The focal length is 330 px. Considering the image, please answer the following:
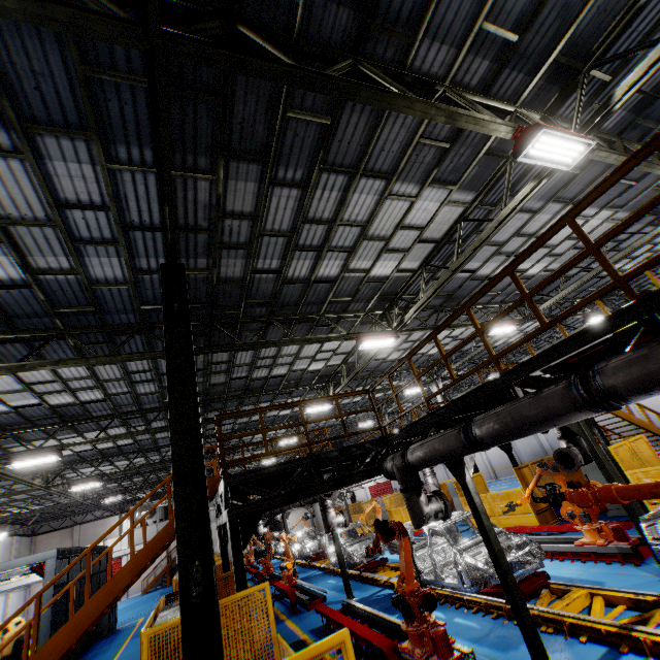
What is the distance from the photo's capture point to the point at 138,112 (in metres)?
5.14

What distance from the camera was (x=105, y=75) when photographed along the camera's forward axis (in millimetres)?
4590

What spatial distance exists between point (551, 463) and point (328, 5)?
11.8 meters

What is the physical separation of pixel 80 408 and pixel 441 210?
15584 mm

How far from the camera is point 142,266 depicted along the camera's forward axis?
788cm

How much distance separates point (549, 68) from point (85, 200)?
30.0 ft

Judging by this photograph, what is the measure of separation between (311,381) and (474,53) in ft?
50.6

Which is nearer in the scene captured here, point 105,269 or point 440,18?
point 440,18

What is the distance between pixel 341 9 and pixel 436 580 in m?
12.2

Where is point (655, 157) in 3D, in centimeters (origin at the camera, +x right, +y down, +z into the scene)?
(879, -467, 891)

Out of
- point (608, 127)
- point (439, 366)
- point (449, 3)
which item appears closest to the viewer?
point (449, 3)

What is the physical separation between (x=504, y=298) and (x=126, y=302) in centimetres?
1545

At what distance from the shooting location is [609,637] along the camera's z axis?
5328mm

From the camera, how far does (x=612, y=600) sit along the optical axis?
6.26 m

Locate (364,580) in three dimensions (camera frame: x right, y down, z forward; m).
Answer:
(1.38, 9.97, 13.16)

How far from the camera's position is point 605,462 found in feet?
24.5

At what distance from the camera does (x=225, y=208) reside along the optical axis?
7.11 metres

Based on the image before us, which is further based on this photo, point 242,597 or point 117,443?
point 117,443

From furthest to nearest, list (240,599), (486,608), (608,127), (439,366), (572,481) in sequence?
(439,366) > (572,481) > (608,127) > (486,608) > (240,599)

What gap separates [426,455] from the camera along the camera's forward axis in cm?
620

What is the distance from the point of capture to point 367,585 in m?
12.6

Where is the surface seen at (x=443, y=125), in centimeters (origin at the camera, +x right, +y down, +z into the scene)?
(234, -421, 679)

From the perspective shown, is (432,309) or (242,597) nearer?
(242,597)
